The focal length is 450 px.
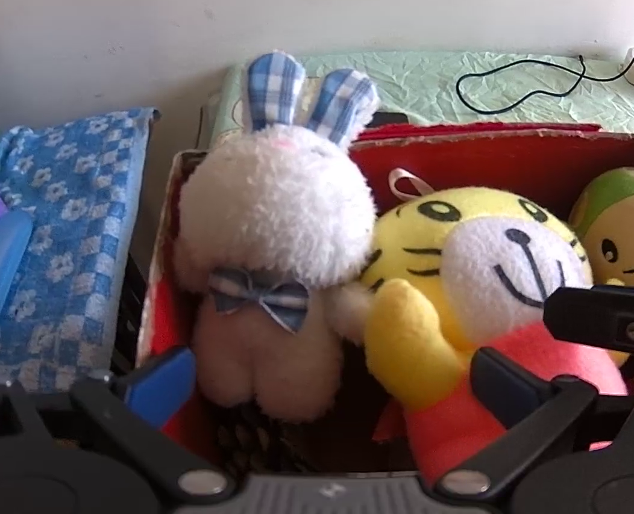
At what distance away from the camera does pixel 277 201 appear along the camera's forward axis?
0.159 m

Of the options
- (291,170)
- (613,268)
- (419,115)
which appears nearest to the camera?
(291,170)

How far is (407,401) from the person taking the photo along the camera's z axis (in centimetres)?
15.5

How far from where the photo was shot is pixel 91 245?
37.5cm

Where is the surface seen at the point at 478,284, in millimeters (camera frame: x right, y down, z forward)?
(60, 11, 163)

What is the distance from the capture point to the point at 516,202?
19.6 cm

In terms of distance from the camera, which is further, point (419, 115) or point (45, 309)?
point (419, 115)

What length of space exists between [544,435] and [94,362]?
313 mm

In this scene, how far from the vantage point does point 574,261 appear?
0.177 m

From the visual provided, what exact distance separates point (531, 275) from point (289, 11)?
1.631 feet

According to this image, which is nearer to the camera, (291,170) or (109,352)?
(291,170)

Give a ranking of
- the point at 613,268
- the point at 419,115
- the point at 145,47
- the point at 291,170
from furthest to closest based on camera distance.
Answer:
the point at 145,47
the point at 419,115
the point at 613,268
the point at 291,170

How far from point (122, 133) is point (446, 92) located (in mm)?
382

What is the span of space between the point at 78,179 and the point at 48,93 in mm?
246

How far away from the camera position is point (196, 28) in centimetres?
52.8

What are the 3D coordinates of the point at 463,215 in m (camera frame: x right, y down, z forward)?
(0.061, -0.017, 0.183)

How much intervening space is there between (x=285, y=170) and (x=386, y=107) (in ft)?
1.124

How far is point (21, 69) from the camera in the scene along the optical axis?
52.3 cm

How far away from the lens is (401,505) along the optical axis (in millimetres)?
56

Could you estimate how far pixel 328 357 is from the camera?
181 millimetres

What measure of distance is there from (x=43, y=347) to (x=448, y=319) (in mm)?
306

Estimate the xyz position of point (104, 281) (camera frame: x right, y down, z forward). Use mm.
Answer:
(-179, 21, 354)

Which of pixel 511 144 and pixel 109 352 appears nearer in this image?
pixel 511 144
